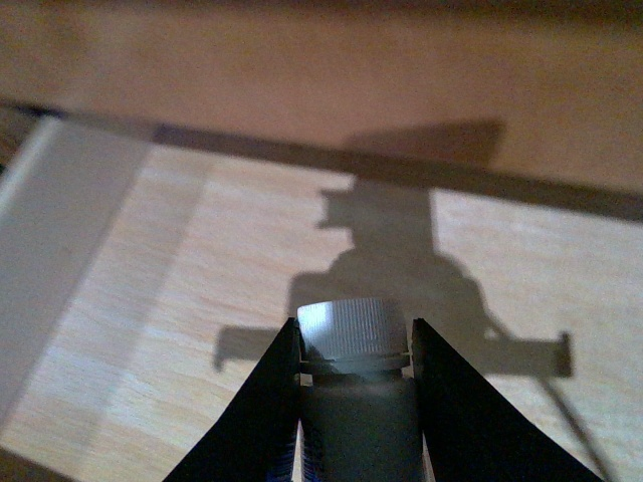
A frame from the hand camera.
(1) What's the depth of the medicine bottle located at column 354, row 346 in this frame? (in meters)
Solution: approx. 0.086 meters
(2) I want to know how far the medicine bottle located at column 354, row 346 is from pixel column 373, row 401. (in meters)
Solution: approx. 0.012 meters
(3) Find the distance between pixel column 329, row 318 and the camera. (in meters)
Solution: approx. 0.090 meters
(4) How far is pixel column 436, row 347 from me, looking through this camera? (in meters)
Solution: approx. 0.086 meters
